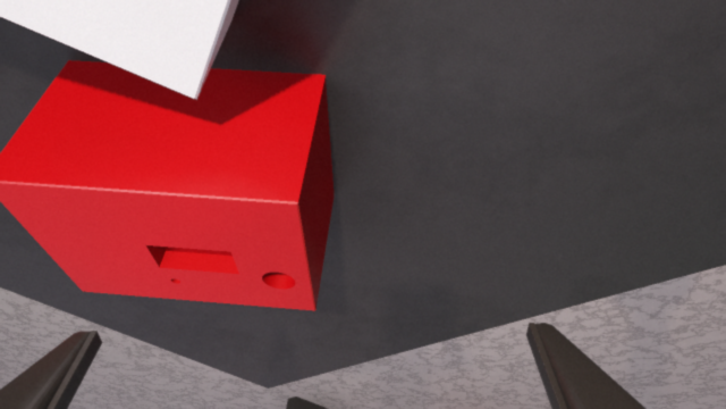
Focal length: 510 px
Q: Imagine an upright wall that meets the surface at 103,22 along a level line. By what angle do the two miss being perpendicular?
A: roughly 0°
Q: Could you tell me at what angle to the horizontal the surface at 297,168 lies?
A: roughly 90°
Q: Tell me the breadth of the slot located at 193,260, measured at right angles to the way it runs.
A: roughly 17 mm
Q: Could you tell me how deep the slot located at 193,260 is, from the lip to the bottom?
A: roughly 8 mm
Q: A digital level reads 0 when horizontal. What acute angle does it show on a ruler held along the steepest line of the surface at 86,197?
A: roughly 0°
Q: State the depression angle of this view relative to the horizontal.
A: roughly 38°
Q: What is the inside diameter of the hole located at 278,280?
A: roughly 14 mm
